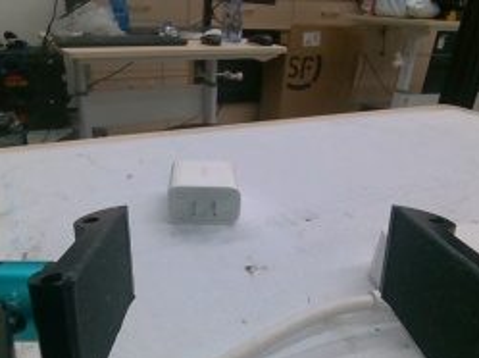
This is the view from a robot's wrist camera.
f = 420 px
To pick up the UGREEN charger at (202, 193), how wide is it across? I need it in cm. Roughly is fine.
That'd be about 5 cm.
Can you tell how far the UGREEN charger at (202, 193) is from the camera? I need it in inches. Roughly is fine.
The depth is 10 in.
